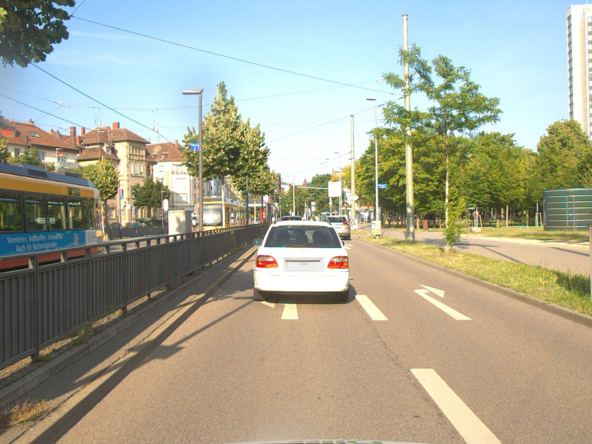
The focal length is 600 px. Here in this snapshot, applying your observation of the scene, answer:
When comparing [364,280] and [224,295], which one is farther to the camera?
[364,280]

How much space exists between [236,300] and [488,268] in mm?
7797

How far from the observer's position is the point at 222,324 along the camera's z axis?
8.93 metres

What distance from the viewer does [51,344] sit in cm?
572

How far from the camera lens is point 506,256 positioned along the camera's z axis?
1954cm

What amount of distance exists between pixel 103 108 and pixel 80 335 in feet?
84.1

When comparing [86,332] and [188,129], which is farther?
[188,129]

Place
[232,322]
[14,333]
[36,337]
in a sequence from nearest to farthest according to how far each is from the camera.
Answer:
[14,333] < [36,337] < [232,322]

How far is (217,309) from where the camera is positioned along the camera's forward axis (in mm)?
10338

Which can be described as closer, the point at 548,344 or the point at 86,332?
the point at 86,332

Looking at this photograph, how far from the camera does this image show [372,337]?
26.2ft

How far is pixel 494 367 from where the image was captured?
6.37 meters

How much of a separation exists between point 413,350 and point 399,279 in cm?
817

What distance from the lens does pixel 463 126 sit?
21.1 metres

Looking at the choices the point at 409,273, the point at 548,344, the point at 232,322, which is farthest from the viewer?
the point at 409,273

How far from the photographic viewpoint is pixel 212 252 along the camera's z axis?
1681cm

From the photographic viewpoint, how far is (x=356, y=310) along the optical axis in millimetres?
10223

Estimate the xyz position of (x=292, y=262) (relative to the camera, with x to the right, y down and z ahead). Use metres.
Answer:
(-0.06, 0.66, 10.18)

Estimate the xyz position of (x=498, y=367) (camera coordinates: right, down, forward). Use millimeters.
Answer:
(2169, 1486, 6361)

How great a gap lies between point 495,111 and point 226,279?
11.6 meters

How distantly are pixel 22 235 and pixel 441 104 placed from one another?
14022mm

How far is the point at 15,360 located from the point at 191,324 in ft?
13.3

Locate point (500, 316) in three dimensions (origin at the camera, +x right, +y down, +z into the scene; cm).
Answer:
(325, 144, 946)
